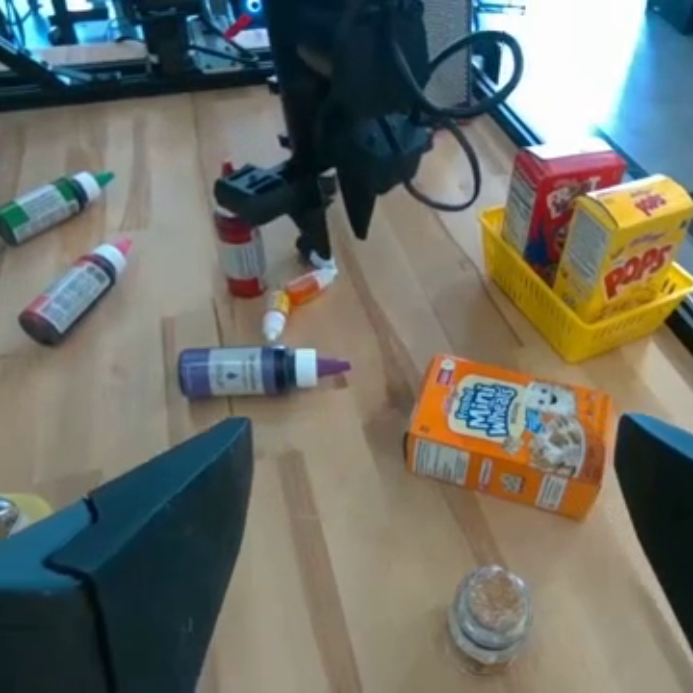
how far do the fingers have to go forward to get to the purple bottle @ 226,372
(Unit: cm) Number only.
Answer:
30.3
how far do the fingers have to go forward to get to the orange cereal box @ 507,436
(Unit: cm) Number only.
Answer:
24.8
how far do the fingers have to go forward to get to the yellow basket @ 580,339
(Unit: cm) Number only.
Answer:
33.8
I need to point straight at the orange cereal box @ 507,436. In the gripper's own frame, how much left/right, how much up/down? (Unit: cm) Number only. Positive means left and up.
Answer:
-6.1, -13.7
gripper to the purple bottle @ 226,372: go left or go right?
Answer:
left
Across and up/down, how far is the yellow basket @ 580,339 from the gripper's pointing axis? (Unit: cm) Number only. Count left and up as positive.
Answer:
-12.9, -10.7
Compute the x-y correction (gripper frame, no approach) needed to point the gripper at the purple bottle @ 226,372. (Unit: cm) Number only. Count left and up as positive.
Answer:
12.5, -11.8
